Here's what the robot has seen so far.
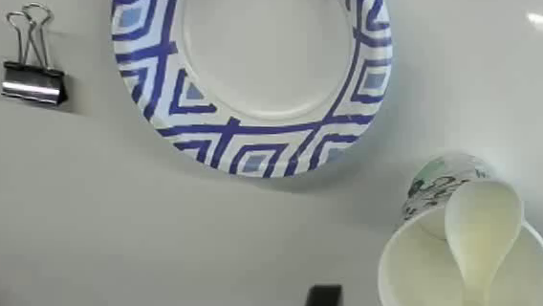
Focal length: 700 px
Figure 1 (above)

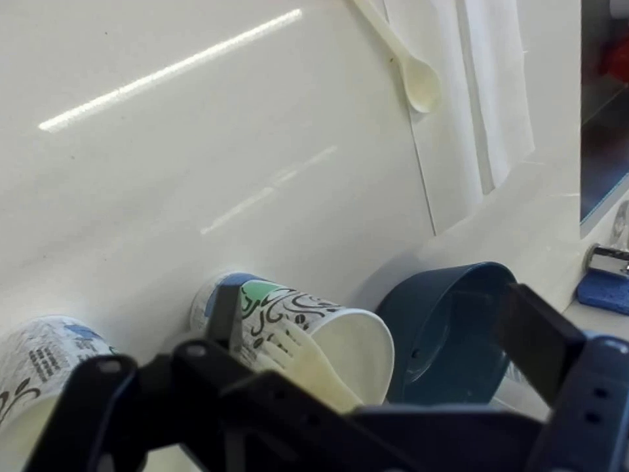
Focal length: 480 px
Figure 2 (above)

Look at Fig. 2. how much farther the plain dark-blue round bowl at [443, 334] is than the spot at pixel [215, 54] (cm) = 23.0
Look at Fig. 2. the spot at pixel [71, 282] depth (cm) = 25.9
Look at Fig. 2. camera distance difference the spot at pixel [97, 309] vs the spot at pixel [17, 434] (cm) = 13.1
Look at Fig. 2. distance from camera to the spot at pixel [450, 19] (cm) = 40.8
